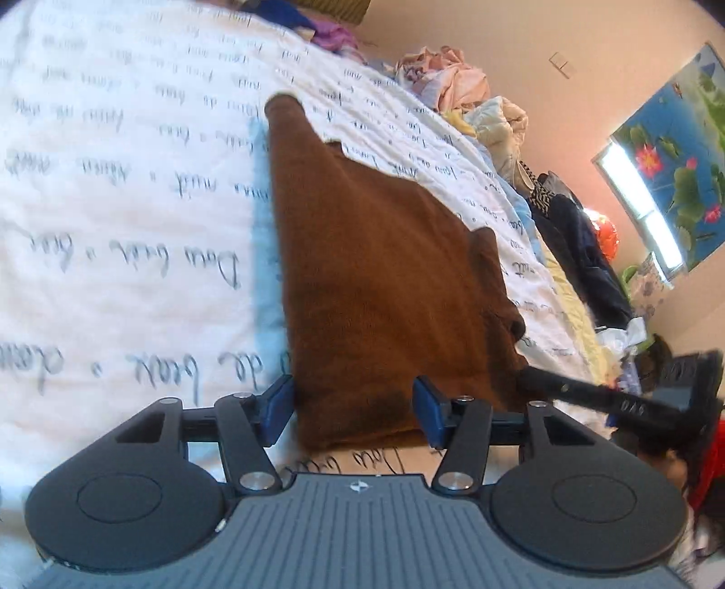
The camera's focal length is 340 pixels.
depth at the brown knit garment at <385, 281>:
210 mm
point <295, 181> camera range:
225 mm
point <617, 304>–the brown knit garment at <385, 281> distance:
1026 mm
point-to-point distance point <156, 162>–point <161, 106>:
85 mm
